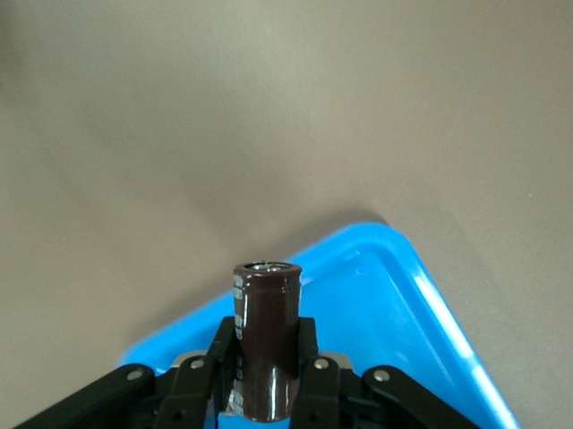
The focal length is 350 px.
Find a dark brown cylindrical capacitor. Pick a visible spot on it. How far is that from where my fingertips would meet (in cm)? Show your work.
Where the fingertips would meet: at (267, 349), depth ≈ 16.4 cm
Dark brown cylindrical capacitor: at (267, 286), depth ≈ 13.7 cm
Ahead = object depth - fingertip depth = 13.7 - 16.4 = -2.7 cm
Right of the fingertips ≈ 0.2 cm
Down from the fingertips ≈ -3.5 cm
Total distance = √(ahead² + right² + down²) = √((-2.7)² + 0.2² + (-3.5)²) = 4.4 cm
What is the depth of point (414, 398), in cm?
9.9
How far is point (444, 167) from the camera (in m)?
0.264
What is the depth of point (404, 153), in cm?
26.8
